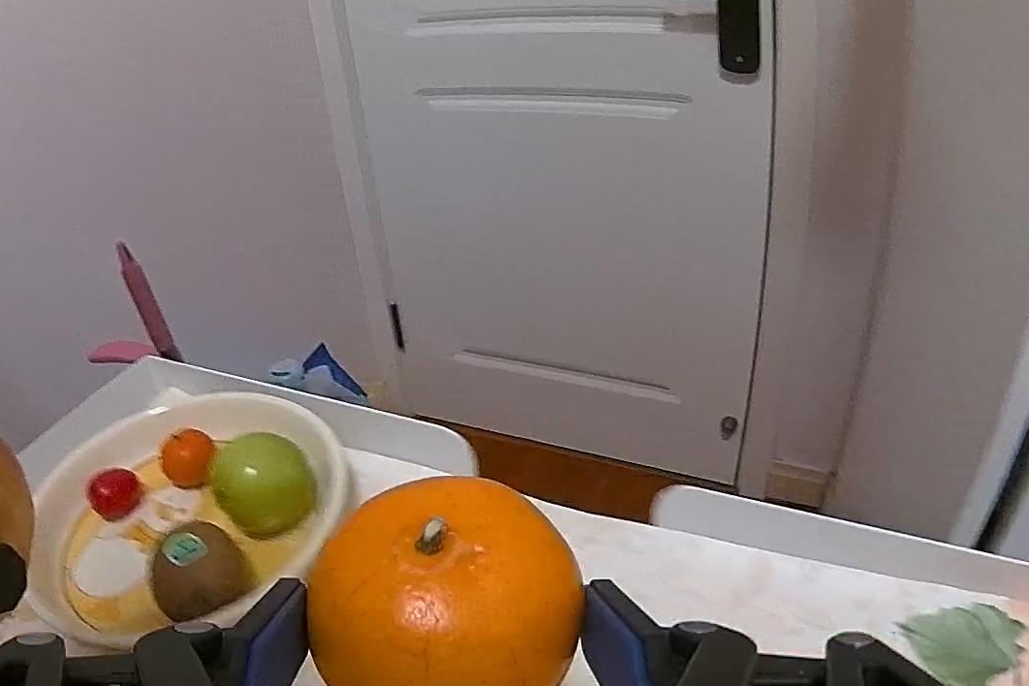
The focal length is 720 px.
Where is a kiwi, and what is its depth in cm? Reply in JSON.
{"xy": [197, 568], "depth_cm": 32.7}
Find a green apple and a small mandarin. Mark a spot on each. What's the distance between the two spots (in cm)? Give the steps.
Green apple: pixel (265, 480), depth ≈ 36.7 cm
Small mandarin: pixel (189, 454), depth ≈ 41.8 cm
Difference in the image plane ≈ 6.1 cm
Depth difference = 41.8 − 36.7 = 5.1 cm
Total distance = √(difference in the image plane² + depth difference²) = √(6.1² + 5.1²) = 8.0 cm
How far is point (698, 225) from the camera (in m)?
1.11
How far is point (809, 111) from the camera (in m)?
0.90
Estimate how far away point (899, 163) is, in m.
0.80
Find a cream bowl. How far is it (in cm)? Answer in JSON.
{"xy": [323, 447], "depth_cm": 40.8}
